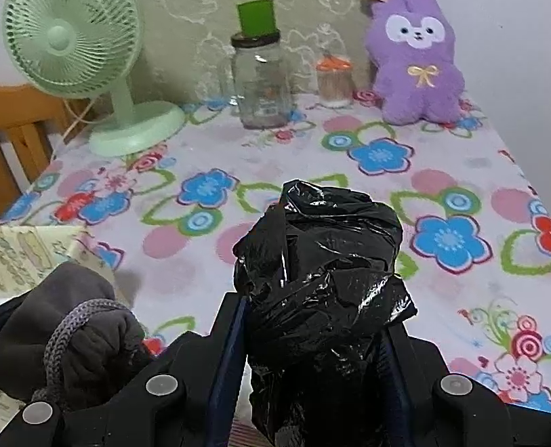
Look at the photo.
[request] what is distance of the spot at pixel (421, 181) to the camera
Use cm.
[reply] about 45.5 centimetres
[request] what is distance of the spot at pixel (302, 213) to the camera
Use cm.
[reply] about 12.9 centimetres
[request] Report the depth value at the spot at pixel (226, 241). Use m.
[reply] about 0.421 metres
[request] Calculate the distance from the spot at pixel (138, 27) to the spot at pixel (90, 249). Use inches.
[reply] about 13.1 inches
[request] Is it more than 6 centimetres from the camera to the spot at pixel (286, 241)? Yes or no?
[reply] yes
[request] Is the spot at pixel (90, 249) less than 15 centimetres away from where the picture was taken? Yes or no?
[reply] no
